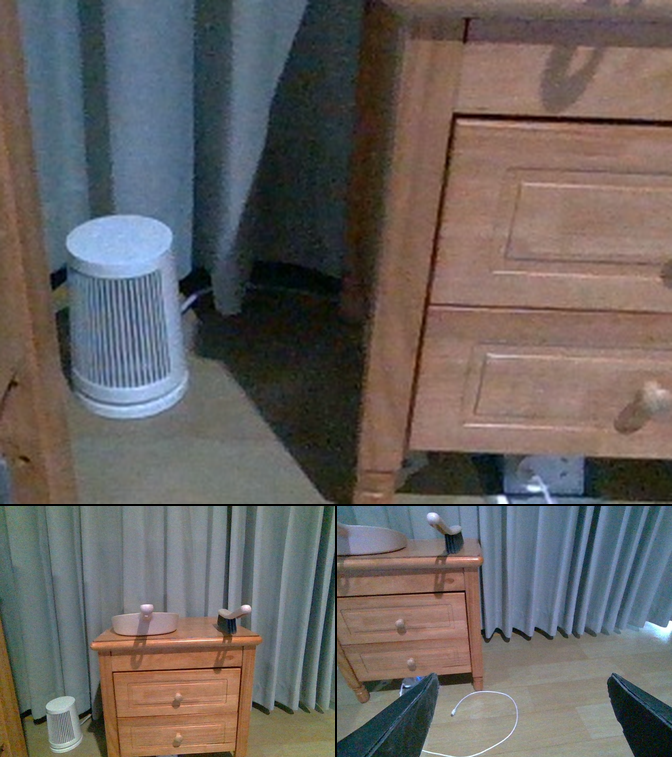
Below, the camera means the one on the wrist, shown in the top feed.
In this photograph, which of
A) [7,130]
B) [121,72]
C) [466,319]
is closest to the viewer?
[7,130]

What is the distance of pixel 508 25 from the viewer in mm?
566

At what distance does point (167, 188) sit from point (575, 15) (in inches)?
22.09

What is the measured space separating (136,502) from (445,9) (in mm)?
549

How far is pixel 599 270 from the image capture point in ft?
2.140

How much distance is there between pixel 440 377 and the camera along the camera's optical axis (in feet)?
2.294

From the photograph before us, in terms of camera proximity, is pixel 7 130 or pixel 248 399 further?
pixel 248 399

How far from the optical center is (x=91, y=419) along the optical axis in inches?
35.83

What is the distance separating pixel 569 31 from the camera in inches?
22.39

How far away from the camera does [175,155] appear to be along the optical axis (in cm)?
97.8

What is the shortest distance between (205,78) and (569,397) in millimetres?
519

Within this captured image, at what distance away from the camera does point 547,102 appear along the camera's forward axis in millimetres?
590

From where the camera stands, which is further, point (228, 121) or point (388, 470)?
point (228, 121)

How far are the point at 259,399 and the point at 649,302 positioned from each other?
1.506 ft

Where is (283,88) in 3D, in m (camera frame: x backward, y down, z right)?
(-0.966, -0.179, -0.060)

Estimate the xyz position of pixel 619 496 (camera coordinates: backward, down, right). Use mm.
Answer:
(-866, 245, 282)

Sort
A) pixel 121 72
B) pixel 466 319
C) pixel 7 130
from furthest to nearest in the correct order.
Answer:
pixel 121 72, pixel 466 319, pixel 7 130

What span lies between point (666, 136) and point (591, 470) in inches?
16.76

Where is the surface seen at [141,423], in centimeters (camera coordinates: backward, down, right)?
(-92.1, 18.8, -21.4)

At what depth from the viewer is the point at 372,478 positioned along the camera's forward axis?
29.83 inches

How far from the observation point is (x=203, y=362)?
101.8 cm

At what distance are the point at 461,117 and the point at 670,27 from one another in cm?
13.9

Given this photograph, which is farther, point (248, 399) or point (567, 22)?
point (248, 399)
